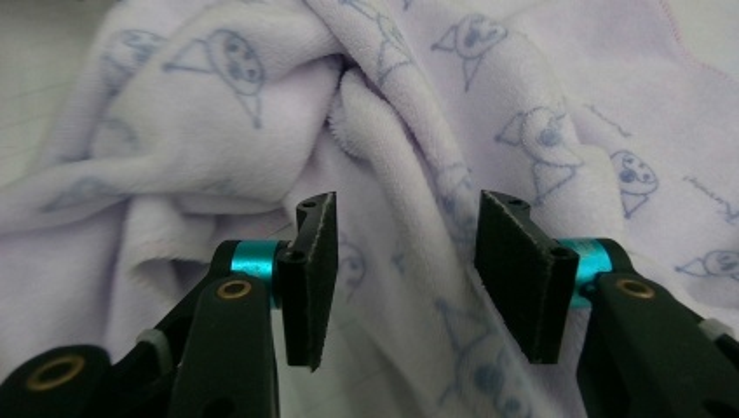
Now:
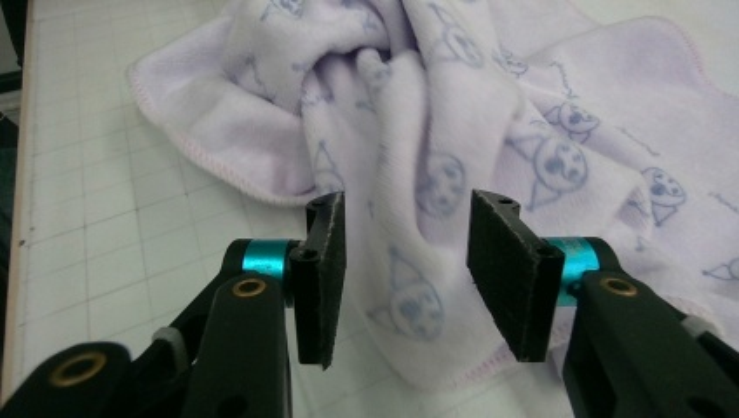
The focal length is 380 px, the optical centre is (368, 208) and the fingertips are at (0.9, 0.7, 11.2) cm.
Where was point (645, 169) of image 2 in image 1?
[614, 153]
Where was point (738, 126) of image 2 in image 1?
[715, 100]
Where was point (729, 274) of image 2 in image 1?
[704, 269]
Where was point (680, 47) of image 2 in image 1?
[655, 13]
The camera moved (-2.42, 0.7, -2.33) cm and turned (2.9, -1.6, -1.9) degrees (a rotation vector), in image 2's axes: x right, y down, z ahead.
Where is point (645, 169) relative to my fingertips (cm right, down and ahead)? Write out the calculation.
Same point in image 1: (614, 153)
Lens distortion: small
With the camera's turn undone = (614, 153) rotated by (-2.9, 1.6, 1.9) degrees = (629, 180)
Parallax in x = 629 - 645 = -16 px
Pixels from centre = 629 - 368 = 261 px
Depth = (focal length * move right - pixels from centre * move ahead) / parallax = (380 * (-2.42) - 261 * (-2.33)) / (-16) = (-919.6 - (-608.13)) / (-16) = -311.47 / (-16) = 19.5 cm
Right of the camera: about 14.4 cm
Down from the camera: about -2.0 cm
From the fingertips = (right, down, depth) - fingertips = (14.4, -2.0, 19.5) - (0.9, 0.7, 11.2) = (13.5, -2.7, 8.3) cm
Between the fingers? no
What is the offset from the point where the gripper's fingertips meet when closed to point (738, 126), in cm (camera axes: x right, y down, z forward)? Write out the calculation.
Same point in image 1: (715, 100)
Lens distortion: small
With the camera's turn undone = (715, 100) rotated by (-2.9, 1.6, 1.9) degrees = (734, 130)
Parallax in x = 734 - 738 = -4 px, too small to triangulate
Depth: about 21.5 cm
Right of the camera = (x - centre x) * depth / focal length = (738 - 368) * 21.5 / 380 = 20.9 cm
Down from the camera = (y - centre y) * depth / focal length = (126 - 208) * 21.5 / 380 = -4.6 cm
From the fingertips = (right, down, depth) - fingertips = (20.9, -4.6, 21.5) - (0.9, 0.7, 11.2) = (20.0, -5.3, 10.3) cm
Between the fingers? no
